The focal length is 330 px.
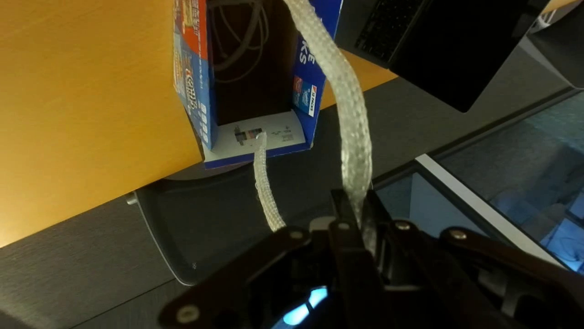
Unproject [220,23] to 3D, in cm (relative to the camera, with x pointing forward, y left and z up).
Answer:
(57.1, 12.5, 24.3)

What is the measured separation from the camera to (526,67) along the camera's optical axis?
2.53 metres

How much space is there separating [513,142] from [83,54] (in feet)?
11.37

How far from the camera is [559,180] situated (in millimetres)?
3993

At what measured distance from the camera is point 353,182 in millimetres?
157

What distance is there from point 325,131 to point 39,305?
7.556 feet

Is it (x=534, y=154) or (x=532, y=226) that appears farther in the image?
(x=532, y=226)

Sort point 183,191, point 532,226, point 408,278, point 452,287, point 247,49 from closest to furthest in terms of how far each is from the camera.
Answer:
point 452,287
point 408,278
point 247,49
point 183,191
point 532,226

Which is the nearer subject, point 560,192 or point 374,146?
point 374,146

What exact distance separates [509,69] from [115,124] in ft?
8.96

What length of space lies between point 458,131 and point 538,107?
2.684ft

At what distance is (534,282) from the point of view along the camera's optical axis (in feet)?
0.32

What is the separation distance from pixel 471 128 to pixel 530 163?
126.6cm

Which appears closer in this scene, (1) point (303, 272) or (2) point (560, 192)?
(1) point (303, 272)

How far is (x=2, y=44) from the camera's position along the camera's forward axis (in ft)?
1.56

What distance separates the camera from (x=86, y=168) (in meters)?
0.63

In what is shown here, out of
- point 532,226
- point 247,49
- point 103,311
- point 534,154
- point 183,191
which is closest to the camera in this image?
point 247,49

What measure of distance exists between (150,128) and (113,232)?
1.62 m

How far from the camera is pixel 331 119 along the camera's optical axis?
77.0cm

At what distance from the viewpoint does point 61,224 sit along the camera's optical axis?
5.902 ft

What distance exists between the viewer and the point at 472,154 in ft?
9.58

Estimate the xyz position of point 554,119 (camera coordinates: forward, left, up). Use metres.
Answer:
(2.805, -2.184, 0.388)

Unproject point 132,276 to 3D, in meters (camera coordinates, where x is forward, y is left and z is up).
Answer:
(2.253, 1.081, -0.742)
